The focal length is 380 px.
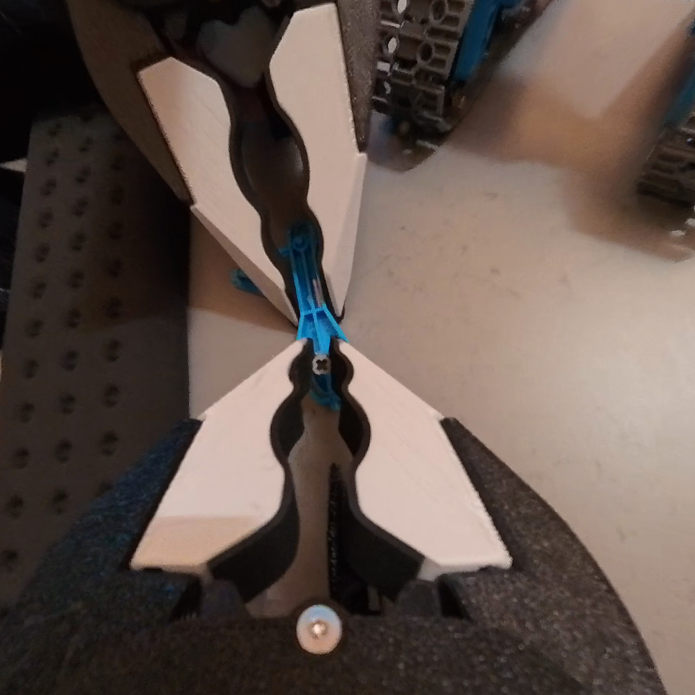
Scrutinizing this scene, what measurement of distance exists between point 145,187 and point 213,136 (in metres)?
0.09

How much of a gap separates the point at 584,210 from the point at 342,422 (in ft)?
0.47

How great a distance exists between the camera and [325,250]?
15.4 centimetres

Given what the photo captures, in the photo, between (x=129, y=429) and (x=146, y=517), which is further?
(x=129, y=429)

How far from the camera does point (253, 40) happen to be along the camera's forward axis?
14.5 cm

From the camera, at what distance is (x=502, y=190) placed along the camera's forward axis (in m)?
0.18

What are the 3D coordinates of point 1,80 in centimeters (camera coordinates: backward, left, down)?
(-23.6, 20.8, -15.8)

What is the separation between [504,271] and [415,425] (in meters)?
0.11

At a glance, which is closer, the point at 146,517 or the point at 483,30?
the point at 146,517

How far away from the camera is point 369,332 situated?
6.86 inches

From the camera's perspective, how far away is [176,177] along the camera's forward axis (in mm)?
140

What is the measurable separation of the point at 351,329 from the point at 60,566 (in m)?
0.14

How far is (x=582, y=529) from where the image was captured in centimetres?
13.5

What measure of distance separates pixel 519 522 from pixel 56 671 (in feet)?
0.24

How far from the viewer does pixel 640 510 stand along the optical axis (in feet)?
0.44

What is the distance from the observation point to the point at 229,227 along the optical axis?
14.8 cm

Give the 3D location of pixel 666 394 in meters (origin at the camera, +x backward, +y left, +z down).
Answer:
(-0.145, -0.114, 0.019)

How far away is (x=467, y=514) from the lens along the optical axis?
70 millimetres

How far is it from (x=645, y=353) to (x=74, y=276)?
25.4cm

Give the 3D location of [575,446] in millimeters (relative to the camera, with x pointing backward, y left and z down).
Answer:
(-144, -84, 38)
